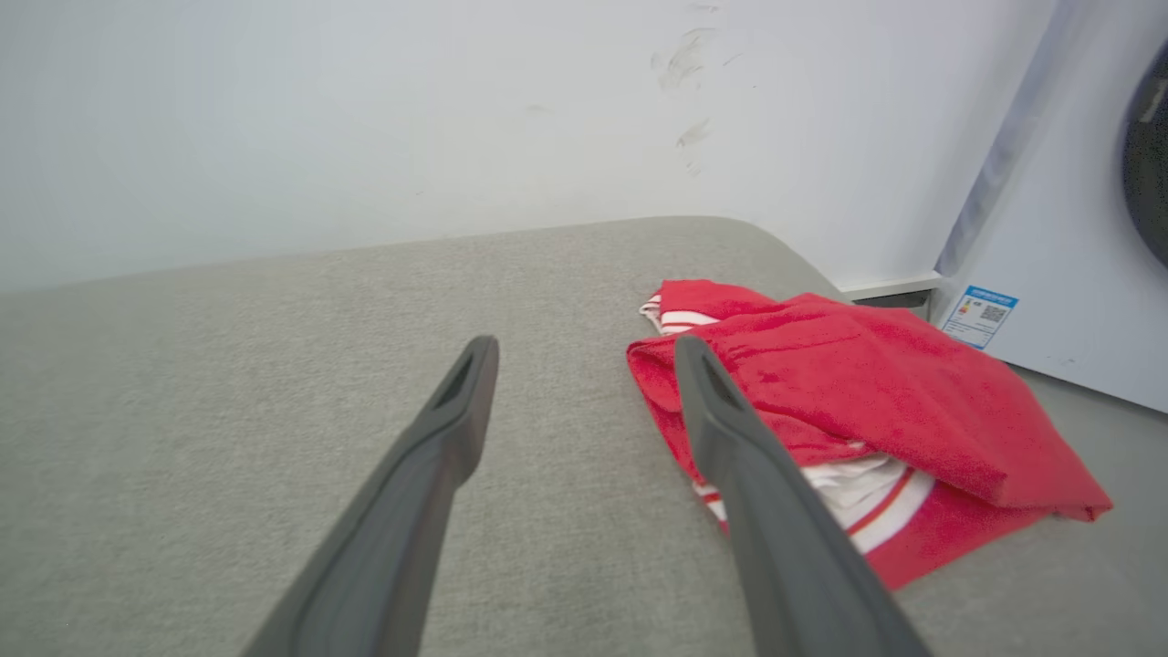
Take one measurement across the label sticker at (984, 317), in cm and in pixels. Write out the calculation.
Actual size ~ 7.8 cm
Edges: (959, 301), (999, 327)
Size in the image = sqrt((999 - 959)**2 + (327 - 301)**2) = 48 px
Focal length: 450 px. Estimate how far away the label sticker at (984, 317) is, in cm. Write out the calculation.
Distance from the camera = focal length * actual size / size in the image = 450 * 7.8 / 48 = 73.1 cm
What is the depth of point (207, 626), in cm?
15.9
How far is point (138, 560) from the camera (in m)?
0.175
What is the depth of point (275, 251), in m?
0.592
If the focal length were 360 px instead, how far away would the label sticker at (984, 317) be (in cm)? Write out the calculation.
Distance from the camera = focal length * actual size / size in the image = 360 * 7.8 / 48 = 58.5 cm
